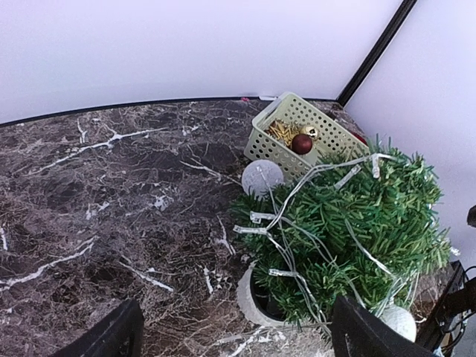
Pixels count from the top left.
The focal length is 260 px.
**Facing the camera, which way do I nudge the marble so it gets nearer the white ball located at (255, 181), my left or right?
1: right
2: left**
2

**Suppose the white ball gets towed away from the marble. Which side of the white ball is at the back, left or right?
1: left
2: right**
1

